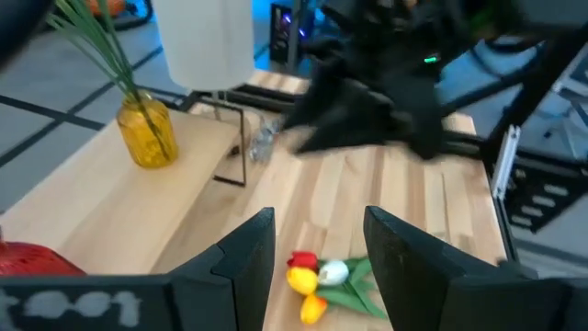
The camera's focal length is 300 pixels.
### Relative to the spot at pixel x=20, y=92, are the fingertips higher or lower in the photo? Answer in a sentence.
In the photo, the fingertips appear lower than the spot at pixel x=20, y=92.

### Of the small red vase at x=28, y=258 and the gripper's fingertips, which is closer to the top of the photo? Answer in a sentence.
The gripper's fingertips are nearer the top of the photo than the small red vase at x=28, y=258.

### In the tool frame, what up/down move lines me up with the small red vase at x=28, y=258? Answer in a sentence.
Move the gripper 0.096 meters down.

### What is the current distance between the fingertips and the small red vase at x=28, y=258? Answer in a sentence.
The gap is 0.270 meters.

